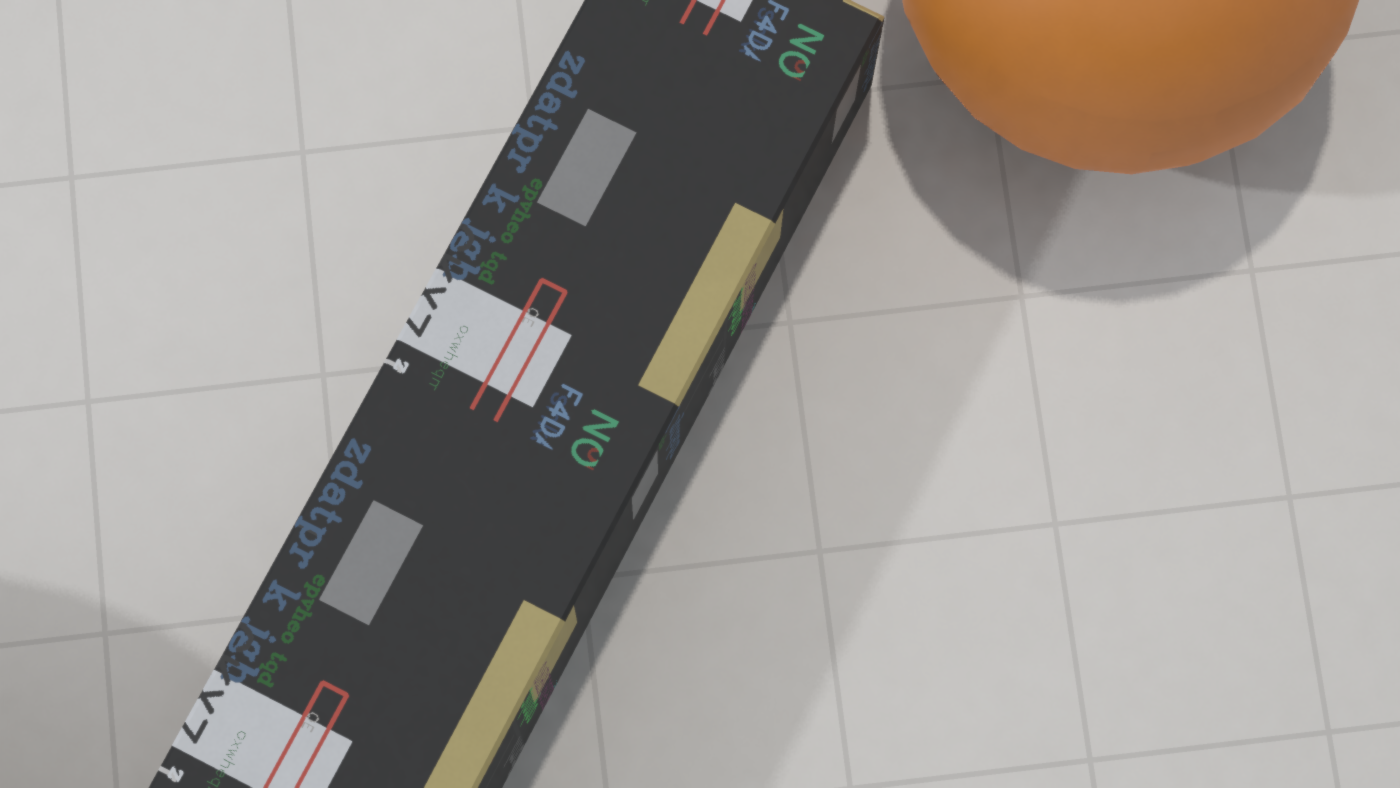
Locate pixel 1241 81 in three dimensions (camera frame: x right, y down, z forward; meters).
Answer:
(0.089, -0.051, 0.500)

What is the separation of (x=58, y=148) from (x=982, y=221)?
0.17 metres

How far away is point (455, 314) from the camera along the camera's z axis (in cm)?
50.9

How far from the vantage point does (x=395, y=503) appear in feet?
1.65

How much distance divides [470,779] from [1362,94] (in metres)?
0.21

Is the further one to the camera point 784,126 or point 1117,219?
point 1117,219

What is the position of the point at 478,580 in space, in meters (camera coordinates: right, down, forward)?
(-0.036, 0.030, 0.499)

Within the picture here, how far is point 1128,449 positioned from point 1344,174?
66mm

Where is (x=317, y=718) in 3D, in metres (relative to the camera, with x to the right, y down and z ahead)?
(-0.062, 0.052, 0.493)

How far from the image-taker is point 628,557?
53.7cm

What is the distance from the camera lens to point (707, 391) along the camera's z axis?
0.54 m

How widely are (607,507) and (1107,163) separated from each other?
0.10m

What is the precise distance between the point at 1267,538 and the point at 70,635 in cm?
21.1

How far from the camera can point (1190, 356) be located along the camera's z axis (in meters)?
0.55

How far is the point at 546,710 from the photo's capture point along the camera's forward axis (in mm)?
531

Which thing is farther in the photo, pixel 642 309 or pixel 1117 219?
pixel 1117 219

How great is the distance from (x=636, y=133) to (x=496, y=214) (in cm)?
2.7

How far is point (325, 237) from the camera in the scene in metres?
0.55

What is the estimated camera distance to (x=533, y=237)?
1.681ft

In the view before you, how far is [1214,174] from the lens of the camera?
1.820 ft

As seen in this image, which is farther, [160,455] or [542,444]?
[160,455]
